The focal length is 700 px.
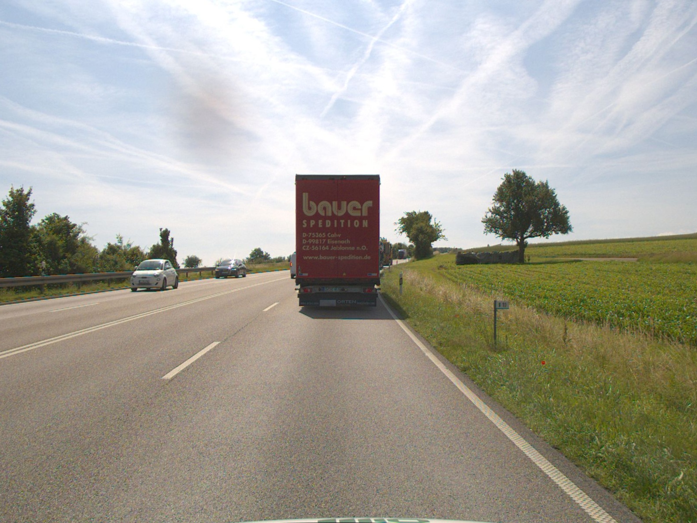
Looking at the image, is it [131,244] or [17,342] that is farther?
[131,244]

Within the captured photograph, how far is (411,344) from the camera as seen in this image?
1292 centimetres

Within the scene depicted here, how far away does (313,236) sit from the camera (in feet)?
68.3

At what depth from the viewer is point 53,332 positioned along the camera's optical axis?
15.1 metres

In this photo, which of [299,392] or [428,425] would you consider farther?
[299,392]

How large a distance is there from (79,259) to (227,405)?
3373cm

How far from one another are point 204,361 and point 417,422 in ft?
15.6

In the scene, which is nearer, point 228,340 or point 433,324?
point 228,340

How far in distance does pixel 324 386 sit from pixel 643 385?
12.5ft

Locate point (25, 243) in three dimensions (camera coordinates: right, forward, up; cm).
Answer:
(-1560, 3371, 84)

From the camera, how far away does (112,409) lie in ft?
23.6

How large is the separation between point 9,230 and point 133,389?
28784mm

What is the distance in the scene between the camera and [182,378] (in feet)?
29.4

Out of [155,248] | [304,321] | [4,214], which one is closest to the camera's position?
[304,321]

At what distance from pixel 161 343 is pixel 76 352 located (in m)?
1.66

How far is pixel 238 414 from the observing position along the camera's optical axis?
7.05 metres

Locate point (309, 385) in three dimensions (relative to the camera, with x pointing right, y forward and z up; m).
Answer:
(-0.48, 8.56, -1.44)

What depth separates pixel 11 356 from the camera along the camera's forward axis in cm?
1119

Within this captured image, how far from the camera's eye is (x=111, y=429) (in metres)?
6.33

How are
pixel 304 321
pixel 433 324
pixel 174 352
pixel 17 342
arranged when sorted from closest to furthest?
pixel 174 352 < pixel 17 342 < pixel 433 324 < pixel 304 321

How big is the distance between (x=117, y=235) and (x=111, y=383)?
42.3 m

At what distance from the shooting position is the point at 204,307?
22.4m

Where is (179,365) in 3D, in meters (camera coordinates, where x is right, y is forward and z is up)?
(-2.46, 10.19, -1.43)
